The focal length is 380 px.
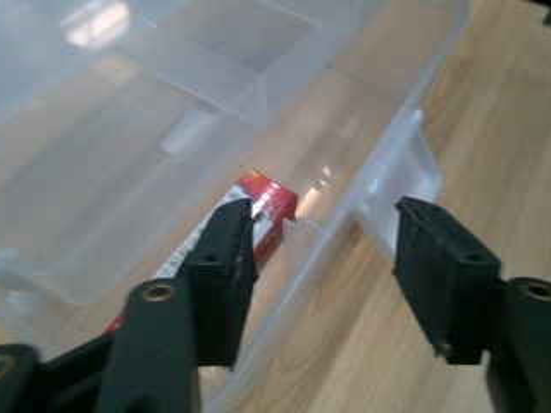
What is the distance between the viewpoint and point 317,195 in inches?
11.40

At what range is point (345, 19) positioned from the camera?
1.359ft

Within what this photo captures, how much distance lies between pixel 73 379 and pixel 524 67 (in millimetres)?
454

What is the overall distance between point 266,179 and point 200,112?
118 millimetres

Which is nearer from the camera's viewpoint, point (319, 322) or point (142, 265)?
point (319, 322)

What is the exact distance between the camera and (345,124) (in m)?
0.329

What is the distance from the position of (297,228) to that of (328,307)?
0.057 metres

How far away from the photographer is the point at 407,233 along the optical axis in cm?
9.3

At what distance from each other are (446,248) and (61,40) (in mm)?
446

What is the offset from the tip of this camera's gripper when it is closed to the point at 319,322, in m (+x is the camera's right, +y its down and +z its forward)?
(0.015, 0.067, 0.126)

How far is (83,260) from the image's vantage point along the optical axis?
26.2cm

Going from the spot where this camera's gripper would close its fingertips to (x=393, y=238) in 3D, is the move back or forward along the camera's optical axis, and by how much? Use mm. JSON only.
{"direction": "forward", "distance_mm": 90}

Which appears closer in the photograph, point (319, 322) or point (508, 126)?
point (319, 322)

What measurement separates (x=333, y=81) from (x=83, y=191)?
9.50 inches

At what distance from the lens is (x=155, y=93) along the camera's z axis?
0.350 metres

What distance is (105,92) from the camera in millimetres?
352

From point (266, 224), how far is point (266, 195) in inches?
0.87

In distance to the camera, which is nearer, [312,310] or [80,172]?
[312,310]

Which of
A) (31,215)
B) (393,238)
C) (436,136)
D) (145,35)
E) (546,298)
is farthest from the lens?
(145,35)

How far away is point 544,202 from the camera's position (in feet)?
0.933

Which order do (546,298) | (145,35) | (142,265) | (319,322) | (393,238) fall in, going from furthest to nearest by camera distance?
1. (145,35)
2. (142,265)
3. (319,322)
4. (393,238)
5. (546,298)

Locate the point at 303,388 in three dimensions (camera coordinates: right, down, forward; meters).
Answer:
(0.017, 0.107, 0.219)

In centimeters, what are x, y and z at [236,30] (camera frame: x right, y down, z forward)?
(-4.2, -19.1, 40.4)

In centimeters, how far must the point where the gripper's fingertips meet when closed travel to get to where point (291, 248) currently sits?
15.0

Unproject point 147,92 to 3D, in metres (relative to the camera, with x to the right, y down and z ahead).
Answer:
(-0.120, -0.107, 0.352)

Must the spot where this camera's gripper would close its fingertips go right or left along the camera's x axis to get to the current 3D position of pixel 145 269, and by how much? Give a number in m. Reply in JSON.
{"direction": "left", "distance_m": 0.102}

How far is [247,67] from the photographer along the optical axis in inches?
14.61
